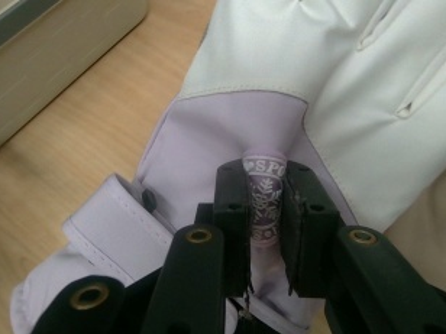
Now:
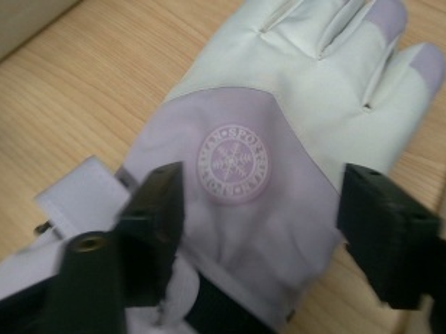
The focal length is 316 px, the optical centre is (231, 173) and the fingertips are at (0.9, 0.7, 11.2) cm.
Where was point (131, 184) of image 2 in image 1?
[159, 203]
